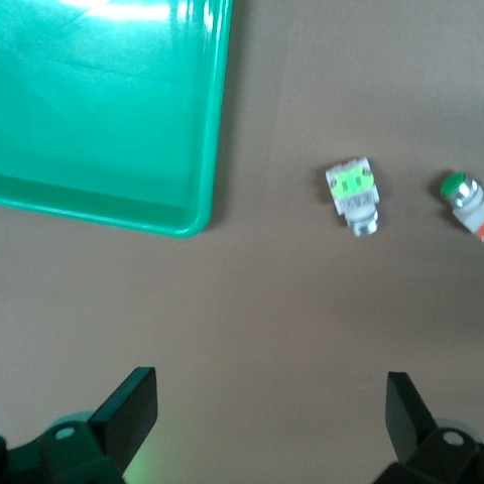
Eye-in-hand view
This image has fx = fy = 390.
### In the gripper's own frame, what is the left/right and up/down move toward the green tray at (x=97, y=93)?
Left: 0.155 m, up: 0.174 m

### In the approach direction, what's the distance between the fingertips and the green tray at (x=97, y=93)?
0.172 m

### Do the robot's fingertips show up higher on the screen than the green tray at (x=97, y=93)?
No

